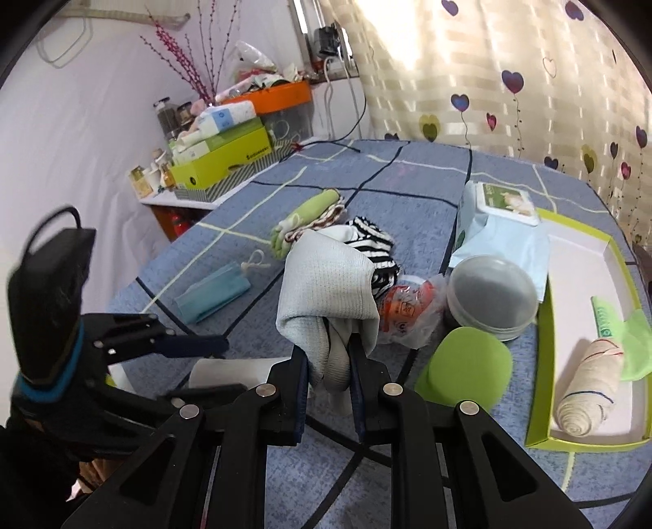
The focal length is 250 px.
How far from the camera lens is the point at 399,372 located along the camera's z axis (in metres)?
0.176

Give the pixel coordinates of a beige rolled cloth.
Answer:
[587, 390]

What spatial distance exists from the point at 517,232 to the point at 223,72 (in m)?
1.010

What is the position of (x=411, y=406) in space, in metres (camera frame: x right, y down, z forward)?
(0.027, 0.041, 0.069)

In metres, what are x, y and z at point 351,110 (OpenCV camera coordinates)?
(0.084, -0.536, 0.674)

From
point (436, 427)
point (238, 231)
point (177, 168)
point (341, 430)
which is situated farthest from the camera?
point (177, 168)

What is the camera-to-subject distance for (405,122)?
552 mm

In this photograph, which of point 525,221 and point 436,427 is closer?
point 436,427

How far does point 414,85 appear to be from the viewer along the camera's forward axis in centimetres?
46.2

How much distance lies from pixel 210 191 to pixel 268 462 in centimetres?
54.3

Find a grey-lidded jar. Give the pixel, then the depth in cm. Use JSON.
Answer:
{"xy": [494, 298], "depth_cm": 14.1}

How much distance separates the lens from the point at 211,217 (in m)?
0.434

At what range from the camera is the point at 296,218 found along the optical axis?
26.2cm

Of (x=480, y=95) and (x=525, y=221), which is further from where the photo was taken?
(x=480, y=95)

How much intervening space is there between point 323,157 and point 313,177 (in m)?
0.121

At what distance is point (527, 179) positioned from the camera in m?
0.348

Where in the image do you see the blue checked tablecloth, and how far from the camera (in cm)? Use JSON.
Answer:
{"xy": [284, 468], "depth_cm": 13.5}

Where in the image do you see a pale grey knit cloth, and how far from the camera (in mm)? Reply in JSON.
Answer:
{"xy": [326, 281], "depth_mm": 114}

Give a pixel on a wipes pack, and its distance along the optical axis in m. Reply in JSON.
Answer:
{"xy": [501, 227], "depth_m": 0.171}

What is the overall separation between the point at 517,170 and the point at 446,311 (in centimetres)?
46.4

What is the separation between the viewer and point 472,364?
11.2 centimetres

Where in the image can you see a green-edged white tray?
(591, 285)

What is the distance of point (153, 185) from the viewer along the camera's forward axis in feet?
2.669
